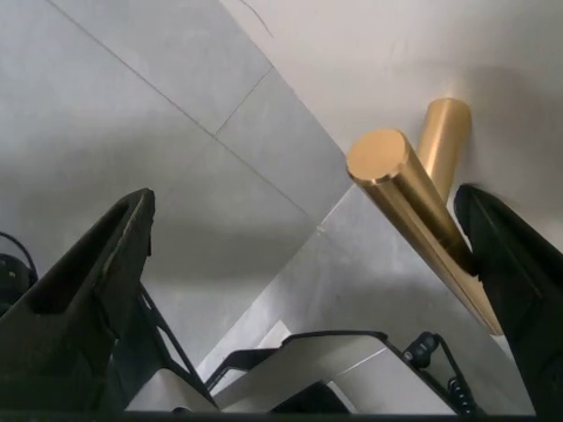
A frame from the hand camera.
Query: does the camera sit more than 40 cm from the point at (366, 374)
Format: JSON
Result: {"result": true}
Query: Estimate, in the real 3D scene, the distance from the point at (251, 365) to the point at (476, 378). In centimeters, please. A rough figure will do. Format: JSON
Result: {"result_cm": 44}
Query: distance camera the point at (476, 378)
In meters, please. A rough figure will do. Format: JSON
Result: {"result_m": 0.65}
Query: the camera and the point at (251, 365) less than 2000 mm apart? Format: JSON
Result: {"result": true}
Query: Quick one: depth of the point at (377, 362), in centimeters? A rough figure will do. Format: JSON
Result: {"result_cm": 75}
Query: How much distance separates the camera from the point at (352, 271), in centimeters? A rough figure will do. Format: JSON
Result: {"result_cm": 87}
